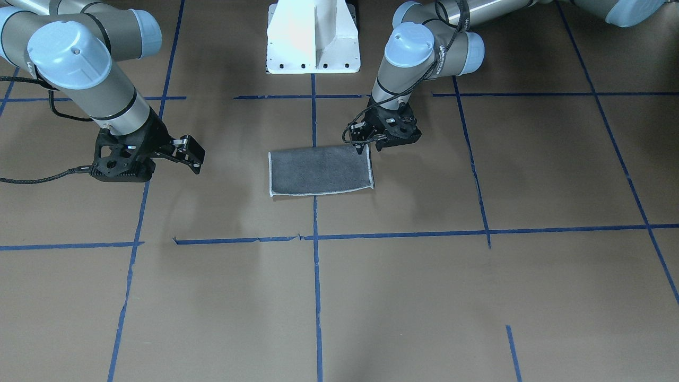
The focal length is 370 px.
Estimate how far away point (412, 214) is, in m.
0.870
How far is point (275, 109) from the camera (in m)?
0.971
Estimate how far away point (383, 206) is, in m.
0.874
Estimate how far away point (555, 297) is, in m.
0.805
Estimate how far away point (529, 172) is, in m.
0.927
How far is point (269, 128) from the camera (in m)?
0.949
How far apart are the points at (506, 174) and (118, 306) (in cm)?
93.7
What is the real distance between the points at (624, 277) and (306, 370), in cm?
73.3
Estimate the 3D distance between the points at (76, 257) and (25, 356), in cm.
20.0
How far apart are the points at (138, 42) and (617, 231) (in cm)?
108.4
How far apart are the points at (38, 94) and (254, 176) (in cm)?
63.0
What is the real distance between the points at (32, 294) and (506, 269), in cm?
101.0
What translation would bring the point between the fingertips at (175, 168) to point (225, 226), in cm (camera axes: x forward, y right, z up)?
11.8, 6.1, -12.4
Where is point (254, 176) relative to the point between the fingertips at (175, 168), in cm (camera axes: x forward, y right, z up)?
16.9, 11.6, -0.7
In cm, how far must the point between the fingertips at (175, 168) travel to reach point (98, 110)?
23.2
